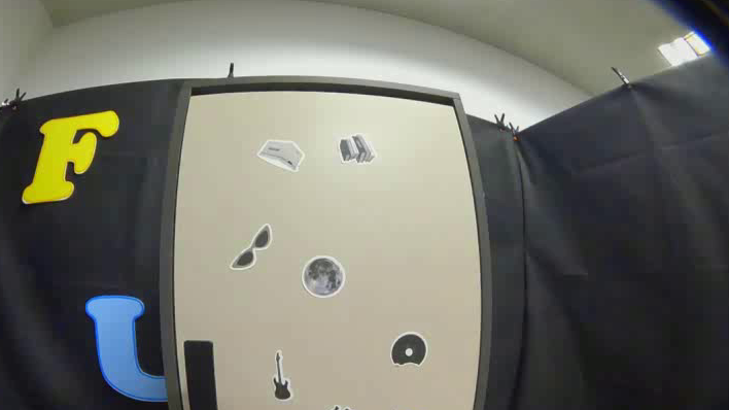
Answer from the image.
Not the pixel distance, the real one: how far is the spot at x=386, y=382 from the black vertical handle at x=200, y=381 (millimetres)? approx. 212 millimetres
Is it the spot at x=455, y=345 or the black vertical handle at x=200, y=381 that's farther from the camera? the spot at x=455, y=345
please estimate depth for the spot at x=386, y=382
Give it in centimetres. approx. 33.0 centimetres
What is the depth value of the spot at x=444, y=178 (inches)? approx. 17.1 inches
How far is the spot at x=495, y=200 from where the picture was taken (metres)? approx. 1.181 metres
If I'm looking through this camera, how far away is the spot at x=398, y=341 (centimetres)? approx. 35.0 centimetres
